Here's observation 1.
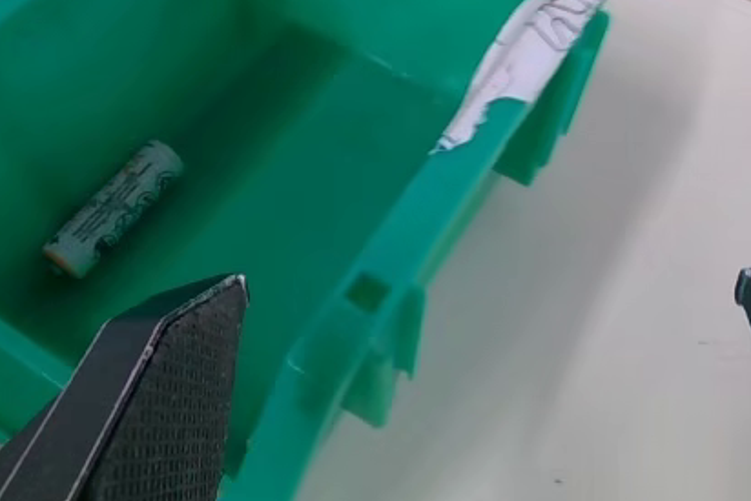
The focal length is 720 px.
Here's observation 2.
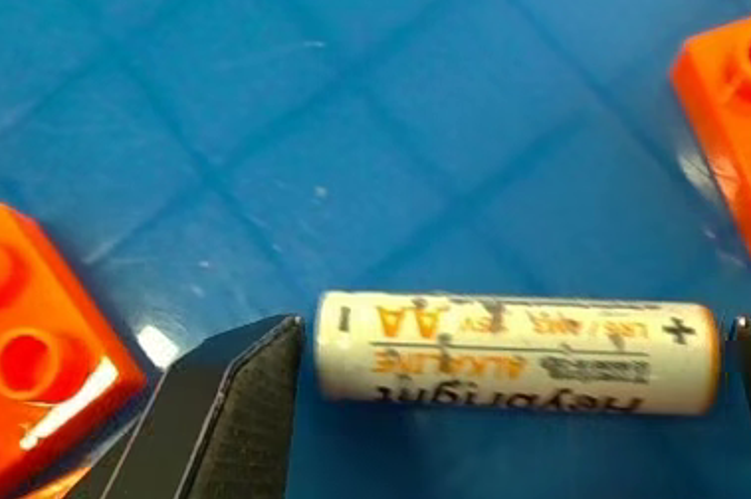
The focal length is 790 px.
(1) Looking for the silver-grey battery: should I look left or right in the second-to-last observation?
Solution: left
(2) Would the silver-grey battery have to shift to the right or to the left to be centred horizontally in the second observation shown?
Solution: left
